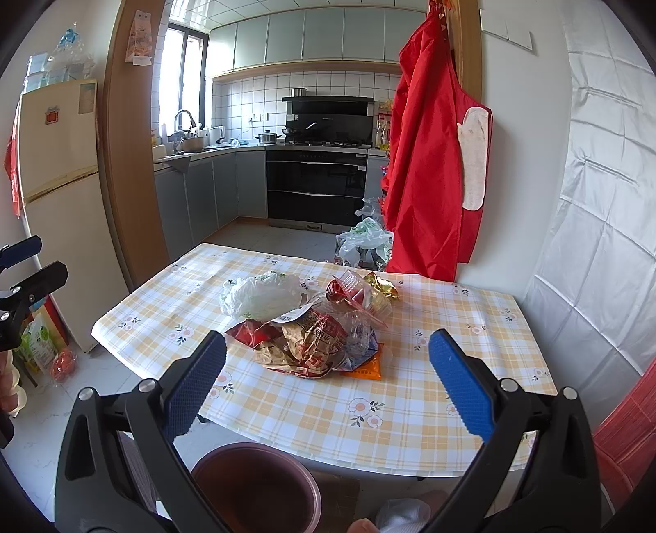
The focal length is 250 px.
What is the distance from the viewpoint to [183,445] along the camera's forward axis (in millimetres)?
622

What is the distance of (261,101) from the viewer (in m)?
2.330

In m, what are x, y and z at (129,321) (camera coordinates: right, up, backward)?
(-0.538, -0.159, -0.510)

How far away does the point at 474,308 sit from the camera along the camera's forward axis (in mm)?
636

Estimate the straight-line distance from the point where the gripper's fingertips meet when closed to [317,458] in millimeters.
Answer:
322

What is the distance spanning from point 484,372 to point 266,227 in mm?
2382

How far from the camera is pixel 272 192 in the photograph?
7.328ft

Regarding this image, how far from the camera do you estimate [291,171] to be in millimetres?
2102

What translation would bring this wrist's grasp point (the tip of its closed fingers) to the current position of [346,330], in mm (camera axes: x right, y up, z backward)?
(33, -93, -341)

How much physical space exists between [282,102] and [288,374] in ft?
8.906

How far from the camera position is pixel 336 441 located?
1.090 ft

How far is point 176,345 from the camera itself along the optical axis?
1.569ft

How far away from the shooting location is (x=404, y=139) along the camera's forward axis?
60.9 cm

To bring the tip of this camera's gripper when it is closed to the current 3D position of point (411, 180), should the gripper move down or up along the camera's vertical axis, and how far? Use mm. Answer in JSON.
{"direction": "up", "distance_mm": 262}

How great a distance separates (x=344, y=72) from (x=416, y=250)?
2.295 m

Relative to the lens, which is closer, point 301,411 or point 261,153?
point 301,411

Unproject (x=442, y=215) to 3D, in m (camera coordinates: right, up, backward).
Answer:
(0.317, 0.130, -0.648)

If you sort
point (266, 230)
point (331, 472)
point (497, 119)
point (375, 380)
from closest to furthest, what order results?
point (375, 380) < point (497, 119) < point (331, 472) < point (266, 230)

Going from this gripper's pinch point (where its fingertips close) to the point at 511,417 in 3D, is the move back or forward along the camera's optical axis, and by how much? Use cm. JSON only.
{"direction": "back", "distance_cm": 7.9}

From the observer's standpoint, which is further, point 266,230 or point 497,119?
point 266,230

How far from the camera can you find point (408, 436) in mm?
334

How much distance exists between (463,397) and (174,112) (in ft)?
9.376

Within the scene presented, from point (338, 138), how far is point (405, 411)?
2.414m

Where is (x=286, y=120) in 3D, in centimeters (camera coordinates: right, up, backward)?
(-43.6, 145.8, -228.3)

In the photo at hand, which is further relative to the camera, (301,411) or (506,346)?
(506,346)

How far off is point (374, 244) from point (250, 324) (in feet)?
3.360

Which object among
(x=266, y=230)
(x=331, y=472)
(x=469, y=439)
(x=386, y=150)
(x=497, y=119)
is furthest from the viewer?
(x=266, y=230)
